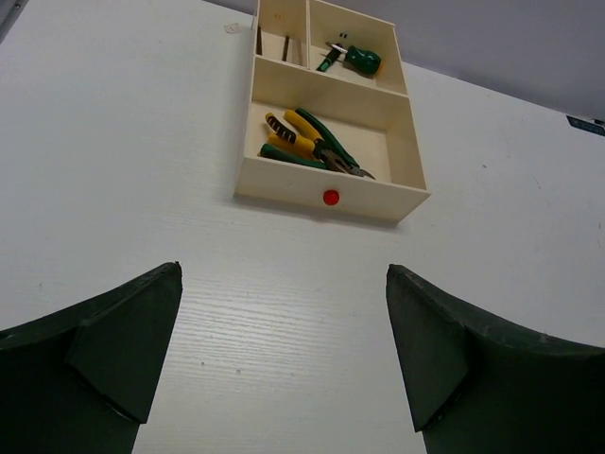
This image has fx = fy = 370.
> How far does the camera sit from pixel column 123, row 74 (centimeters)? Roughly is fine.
48 cm
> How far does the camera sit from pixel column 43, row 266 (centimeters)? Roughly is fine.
35 cm
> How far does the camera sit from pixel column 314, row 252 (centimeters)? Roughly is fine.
44 cm
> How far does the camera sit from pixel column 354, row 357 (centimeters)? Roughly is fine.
39 cm
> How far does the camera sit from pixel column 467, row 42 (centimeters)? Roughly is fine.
67 cm
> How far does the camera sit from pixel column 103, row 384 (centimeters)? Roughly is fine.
9 cm
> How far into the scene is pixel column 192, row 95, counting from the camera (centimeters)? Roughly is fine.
50 cm
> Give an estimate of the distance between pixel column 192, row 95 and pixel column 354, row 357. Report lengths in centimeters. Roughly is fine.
39 cm
